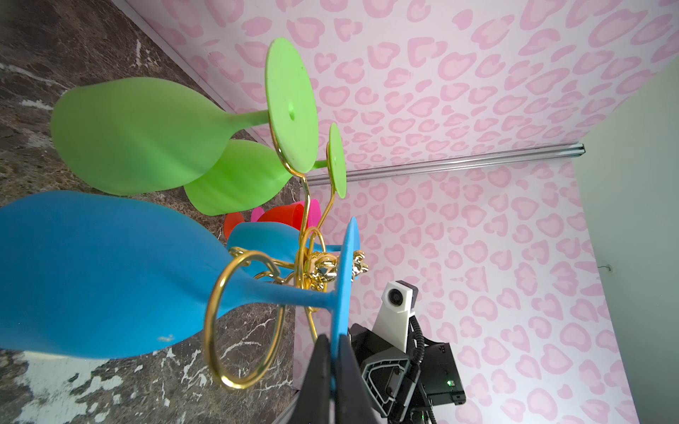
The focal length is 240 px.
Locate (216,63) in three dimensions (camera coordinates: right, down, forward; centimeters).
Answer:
(-22.7, -27.8, 47.5)

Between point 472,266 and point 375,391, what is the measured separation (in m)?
0.68

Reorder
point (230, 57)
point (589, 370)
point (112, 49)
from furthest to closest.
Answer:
1. point (589, 370)
2. point (230, 57)
3. point (112, 49)

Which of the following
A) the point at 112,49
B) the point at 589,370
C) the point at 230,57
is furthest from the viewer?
the point at 589,370

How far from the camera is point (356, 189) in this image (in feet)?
3.14

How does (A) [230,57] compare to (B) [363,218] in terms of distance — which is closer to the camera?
(A) [230,57]

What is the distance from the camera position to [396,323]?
1.033ft

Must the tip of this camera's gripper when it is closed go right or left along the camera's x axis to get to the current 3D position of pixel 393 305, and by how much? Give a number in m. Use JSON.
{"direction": "right", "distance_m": 0.085}

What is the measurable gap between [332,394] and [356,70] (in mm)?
544

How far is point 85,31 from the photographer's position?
30.0 cm

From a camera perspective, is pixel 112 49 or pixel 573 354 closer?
pixel 112 49

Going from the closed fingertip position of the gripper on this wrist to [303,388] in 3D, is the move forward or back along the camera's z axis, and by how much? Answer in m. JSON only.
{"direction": "back", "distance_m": 0.028}

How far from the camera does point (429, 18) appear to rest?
40.7cm

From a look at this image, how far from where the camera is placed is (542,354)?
2.282 feet

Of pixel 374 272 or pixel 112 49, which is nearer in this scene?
pixel 112 49

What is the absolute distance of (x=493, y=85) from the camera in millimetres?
549

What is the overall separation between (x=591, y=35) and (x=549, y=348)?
743 millimetres

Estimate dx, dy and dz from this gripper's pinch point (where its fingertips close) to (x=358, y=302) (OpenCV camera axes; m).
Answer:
(0.104, 0.257, 0.769)

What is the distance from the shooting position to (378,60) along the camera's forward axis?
48.0cm

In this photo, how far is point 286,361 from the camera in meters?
0.74

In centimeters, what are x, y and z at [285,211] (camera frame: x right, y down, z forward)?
(-9.5, -0.1, 49.8)

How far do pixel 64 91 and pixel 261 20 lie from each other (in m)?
0.29

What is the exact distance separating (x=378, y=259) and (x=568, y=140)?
69.9 centimetres

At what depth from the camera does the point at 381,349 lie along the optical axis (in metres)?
0.30

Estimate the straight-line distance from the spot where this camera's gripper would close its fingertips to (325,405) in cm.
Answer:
3.2

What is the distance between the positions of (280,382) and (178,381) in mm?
394

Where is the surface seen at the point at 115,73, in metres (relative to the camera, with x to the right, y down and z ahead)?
(-0.299, -0.180, 0.330)
